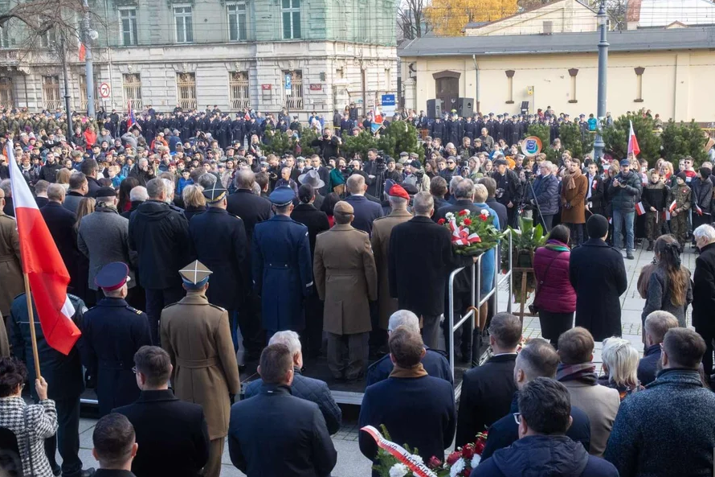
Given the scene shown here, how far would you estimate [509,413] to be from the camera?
15.5 feet

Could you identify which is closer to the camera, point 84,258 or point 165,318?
point 165,318

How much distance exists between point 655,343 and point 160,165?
47.5 feet

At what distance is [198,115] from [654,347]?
119 feet

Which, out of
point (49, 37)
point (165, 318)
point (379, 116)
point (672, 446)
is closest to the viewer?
point (672, 446)

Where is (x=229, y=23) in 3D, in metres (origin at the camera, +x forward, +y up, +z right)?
(51.37, 13.09, -7.81)

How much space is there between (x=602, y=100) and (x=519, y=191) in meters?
6.46

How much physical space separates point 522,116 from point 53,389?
29.3 metres

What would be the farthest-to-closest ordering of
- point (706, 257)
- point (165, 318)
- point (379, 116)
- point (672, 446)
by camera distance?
1. point (379, 116)
2. point (706, 257)
3. point (165, 318)
4. point (672, 446)

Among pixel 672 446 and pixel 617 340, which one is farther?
pixel 617 340

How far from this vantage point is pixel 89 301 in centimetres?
1005

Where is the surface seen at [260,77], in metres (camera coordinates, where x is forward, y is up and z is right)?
(50.83, 9.71, -5.84)

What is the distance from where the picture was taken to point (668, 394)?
443cm

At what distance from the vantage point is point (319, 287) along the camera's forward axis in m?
8.62

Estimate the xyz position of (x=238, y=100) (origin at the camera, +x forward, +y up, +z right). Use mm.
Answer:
(51835, 8508, -7341)

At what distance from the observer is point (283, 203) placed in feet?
28.4

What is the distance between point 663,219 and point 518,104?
2618 centimetres

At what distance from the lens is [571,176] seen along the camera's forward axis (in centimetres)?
1486

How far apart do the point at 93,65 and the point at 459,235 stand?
50.7 m

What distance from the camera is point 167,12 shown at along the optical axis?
172 feet

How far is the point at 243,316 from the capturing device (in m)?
9.54

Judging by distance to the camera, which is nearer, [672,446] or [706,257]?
[672,446]

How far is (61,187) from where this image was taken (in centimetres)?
977
